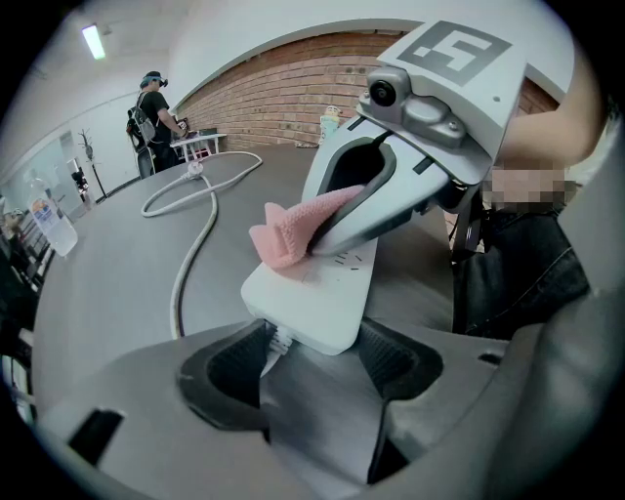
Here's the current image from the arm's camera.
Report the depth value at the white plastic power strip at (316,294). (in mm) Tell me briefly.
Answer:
99 millimeters from the camera.
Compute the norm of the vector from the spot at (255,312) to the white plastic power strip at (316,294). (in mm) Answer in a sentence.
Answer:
They're about 45 millimeters apart.
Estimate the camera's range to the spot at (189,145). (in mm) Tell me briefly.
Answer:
Maybe 1120 millimeters.
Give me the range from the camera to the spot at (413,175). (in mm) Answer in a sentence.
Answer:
It's 89 millimeters away.
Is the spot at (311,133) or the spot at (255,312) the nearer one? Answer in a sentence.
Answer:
I'd say the spot at (255,312).
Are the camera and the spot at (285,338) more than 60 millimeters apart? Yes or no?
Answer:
Yes
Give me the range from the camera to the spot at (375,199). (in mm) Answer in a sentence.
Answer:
That's 101 millimeters.
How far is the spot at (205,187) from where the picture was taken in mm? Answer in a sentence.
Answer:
The camera is 263 millimeters from the spot at (205,187).
